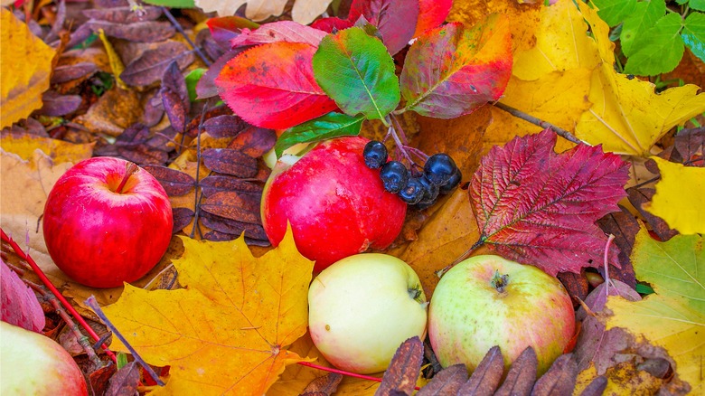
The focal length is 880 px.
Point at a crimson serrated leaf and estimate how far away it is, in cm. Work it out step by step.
Position in the image: (548, 202)
Endpoints: (470, 191), (618, 209)
Span in the image = sqrt((618 - 470)**2 + (209 - 191)**2) = 149 px
True span ~ 7.3 cm
Distance from the camera = focal length * true span / span in the image = 880 * 7.3 / 149 = 43.1 cm
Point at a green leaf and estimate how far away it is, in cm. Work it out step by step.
Position in the image: (357, 73)
Endpoints: (326, 36), (390, 112)
Span in the image = sqrt((390 - 326)**2 + (112 - 36)**2) = 99 px
True span ~ 5.0 cm
Distance from the camera = focal length * true span / span in the image = 880 * 5.0 / 99 = 44.4 cm
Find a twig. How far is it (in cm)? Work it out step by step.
Position in the image: (538, 122)
Endpoints: (494, 103), (581, 142)
Span in the image = sqrt((581 - 494)**2 + (142 - 103)**2) = 95 px
True span ~ 5.0 cm
Distance from the camera = focal length * true span / span in the image = 880 * 5.0 / 95 = 46.3 cm
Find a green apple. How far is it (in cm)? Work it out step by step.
Position in the image: (499, 313)
Endpoints: (428, 313), (573, 313)
Span in the image = 573 - 428 = 145 px
True span ~ 6.7 cm
Distance from the camera = focal length * true span / span in the image = 880 * 6.7 / 145 = 40.7 cm
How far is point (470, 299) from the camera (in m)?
0.41
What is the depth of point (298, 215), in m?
0.45
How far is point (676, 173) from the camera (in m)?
0.40
